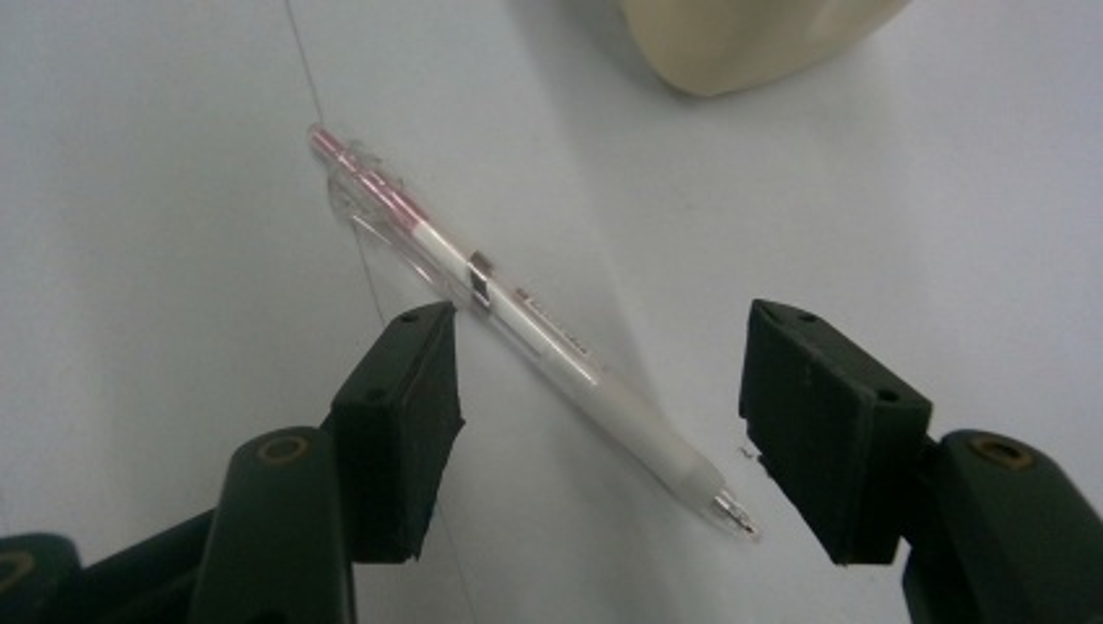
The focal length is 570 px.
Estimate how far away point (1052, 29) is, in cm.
18.0
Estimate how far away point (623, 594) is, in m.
0.14
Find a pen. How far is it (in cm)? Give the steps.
Location: (373, 201)
Opposite edges: (322, 159), (754, 522)
Apparent span = √((754 - 322)² + (522 - 159)²) = 564 px
Real span ≈ 14.6 cm
Distance = focal length × real span / apparent span = 570 × 14.6 / 564 = 14.8 cm
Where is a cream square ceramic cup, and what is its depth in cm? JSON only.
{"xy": [721, 45], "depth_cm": 13.1}
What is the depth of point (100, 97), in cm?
14.7
